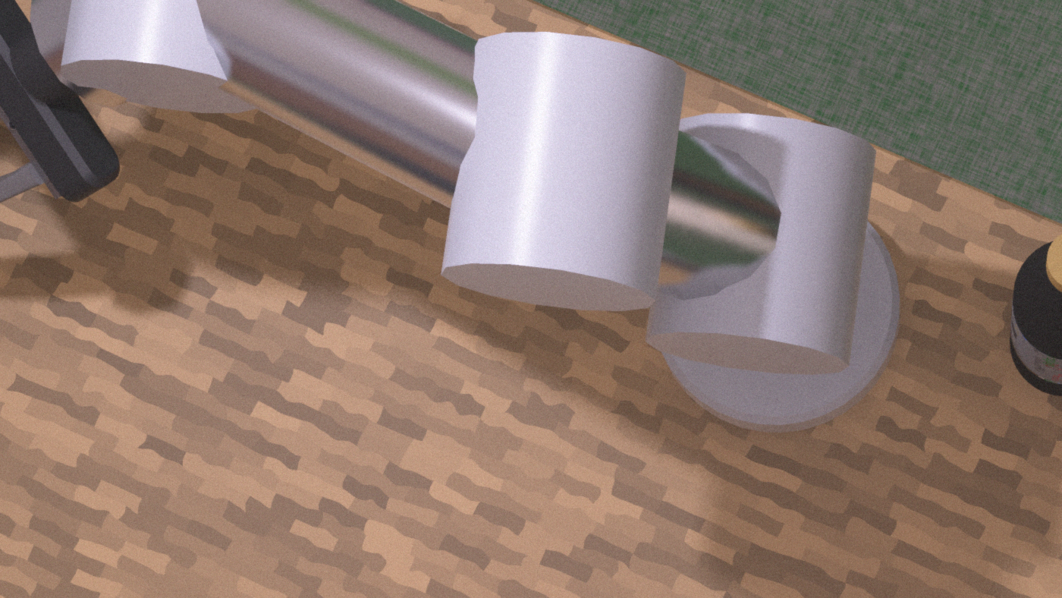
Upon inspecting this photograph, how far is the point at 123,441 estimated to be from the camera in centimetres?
212.9

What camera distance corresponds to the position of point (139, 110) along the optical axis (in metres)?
2.164

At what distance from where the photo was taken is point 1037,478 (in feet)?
6.788

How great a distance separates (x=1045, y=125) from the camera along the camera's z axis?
2.875 m

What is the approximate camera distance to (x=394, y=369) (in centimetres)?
211.9

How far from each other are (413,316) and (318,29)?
0.324m

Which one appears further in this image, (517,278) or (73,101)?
(73,101)

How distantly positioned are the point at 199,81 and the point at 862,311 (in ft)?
1.331

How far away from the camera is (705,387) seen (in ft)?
6.768

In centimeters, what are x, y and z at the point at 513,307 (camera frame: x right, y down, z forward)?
(-1.0, 0.5, 211.9)

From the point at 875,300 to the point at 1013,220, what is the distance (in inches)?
3.84

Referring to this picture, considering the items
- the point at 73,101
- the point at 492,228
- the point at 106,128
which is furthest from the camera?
the point at 106,128

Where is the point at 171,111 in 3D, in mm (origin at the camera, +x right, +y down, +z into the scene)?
(-205, -106, 2162)

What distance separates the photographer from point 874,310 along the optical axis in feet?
6.760

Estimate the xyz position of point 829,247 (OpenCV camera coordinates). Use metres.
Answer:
(0.148, -0.026, 1.881)

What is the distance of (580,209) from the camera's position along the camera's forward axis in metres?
1.761

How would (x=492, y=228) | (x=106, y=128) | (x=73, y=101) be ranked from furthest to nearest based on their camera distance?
(x=106, y=128)
(x=73, y=101)
(x=492, y=228)

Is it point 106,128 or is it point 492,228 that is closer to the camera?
point 492,228

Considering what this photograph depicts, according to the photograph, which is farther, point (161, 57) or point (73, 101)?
point (73, 101)

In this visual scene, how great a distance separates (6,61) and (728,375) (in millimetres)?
424

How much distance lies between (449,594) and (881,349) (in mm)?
273

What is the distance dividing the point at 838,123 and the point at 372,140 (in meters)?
1.114

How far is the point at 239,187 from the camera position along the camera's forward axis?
7.051ft
